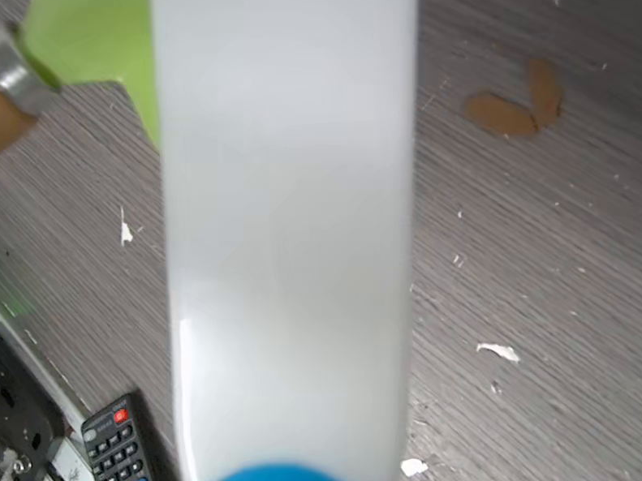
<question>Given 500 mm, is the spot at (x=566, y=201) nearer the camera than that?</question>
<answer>Yes.</answer>
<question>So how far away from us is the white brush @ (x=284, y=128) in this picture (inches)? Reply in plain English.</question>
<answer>From the lens, the white brush @ (x=284, y=128) is about 2.5 in away.</answer>
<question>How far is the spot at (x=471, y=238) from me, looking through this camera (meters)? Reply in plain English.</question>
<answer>The spot at (x=471, y=238) sits 0.224 m from the camera.</answer>
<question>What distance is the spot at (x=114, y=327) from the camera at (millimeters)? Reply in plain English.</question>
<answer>From where the picture was taken, the spot at (x=114, y=327) is about 310 mm away.</answer>
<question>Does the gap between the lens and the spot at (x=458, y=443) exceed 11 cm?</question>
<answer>Yes.</answer>
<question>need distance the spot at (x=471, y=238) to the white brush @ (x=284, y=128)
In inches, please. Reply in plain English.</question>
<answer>In the real scene, the spot at (x=471, y=238) and the white brush @ (x=284, y=128) are separated by 6.8 in, point to point.</answer>
